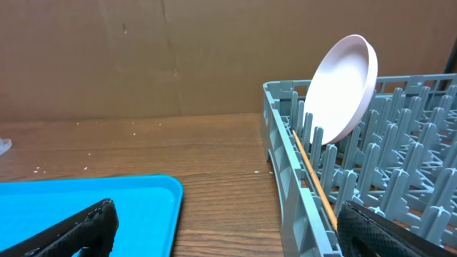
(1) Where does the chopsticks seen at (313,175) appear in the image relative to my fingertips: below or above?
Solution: above
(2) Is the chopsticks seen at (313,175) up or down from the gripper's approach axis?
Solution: down
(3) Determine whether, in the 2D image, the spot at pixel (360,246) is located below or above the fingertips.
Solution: below
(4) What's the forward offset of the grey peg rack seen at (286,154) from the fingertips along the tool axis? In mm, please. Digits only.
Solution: 170
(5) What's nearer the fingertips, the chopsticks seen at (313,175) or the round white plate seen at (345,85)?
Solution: chopsticks
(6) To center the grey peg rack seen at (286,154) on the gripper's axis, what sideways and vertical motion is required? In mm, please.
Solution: right 72 / down 75
